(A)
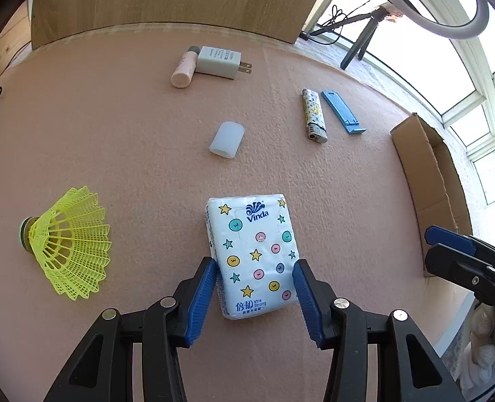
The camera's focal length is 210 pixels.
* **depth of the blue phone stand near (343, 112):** 0.24 m.
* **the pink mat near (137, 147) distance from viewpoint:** 0.15 m.
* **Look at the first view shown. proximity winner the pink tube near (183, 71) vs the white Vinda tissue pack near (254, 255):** The white Vinda tissue pack.
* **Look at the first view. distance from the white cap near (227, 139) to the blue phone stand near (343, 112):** 0.18 m.
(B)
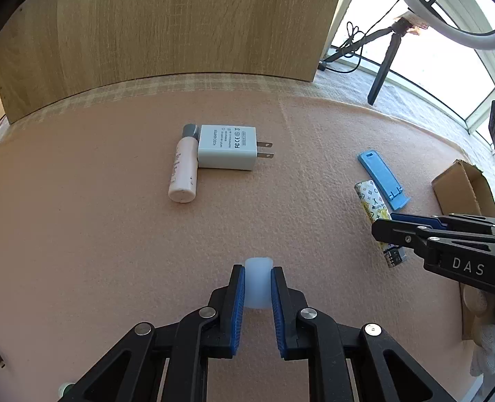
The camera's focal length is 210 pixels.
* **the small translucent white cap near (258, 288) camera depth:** 0.11 m.
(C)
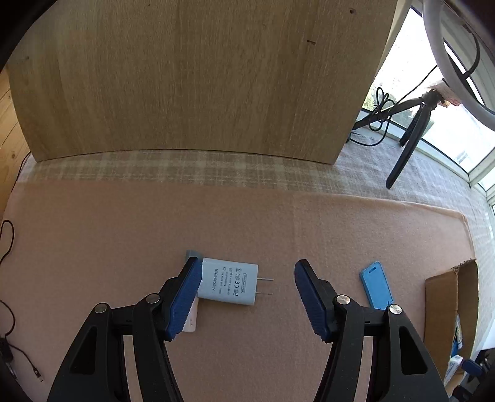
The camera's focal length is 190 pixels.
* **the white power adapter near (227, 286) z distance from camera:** 0.13 m.
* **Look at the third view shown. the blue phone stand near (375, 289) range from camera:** 0.16 m.
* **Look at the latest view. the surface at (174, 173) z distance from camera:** 0.20 m.
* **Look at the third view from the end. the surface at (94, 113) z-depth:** 0.14 m.
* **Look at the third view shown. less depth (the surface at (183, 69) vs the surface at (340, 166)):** The surface at (183, 69).
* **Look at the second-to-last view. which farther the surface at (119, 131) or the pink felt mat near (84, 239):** The surface at (119, 131).
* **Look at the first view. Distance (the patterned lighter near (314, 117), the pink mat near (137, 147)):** 0.18 m.
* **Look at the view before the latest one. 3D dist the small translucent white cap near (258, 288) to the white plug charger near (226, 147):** 0.10 m.
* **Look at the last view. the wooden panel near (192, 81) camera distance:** 0.15 m.
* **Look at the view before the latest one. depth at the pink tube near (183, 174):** 0.15 m.
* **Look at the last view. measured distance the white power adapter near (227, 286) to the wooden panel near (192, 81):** 0.19 m.
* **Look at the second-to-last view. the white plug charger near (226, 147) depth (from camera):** 0.16 m.
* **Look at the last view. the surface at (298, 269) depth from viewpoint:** 0.11 m.
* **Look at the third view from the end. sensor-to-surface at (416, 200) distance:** 0.23 m.
